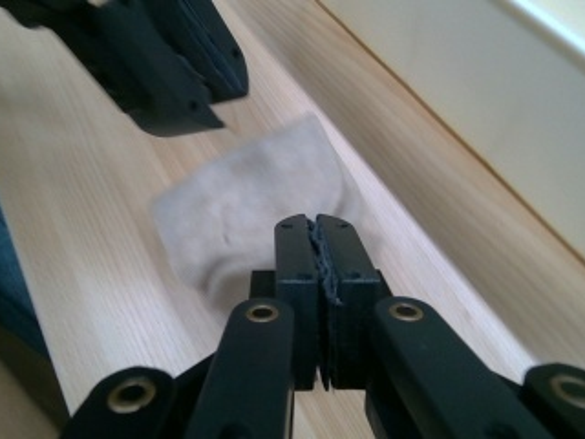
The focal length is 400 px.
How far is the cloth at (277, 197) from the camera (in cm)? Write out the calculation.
Actual span ≈ 9.2 cm
Edge pixels: (174, 268), (336, 158)
Apparent span = √((336 - 174)² + (268 - 158)²) = 196 px
Distance from the camera = focal length · actual span / apparent span = 400 · 9.2 / 196 = 18.8 cm
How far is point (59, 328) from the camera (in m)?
0.176
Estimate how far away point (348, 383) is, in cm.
6.6
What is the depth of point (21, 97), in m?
0.233
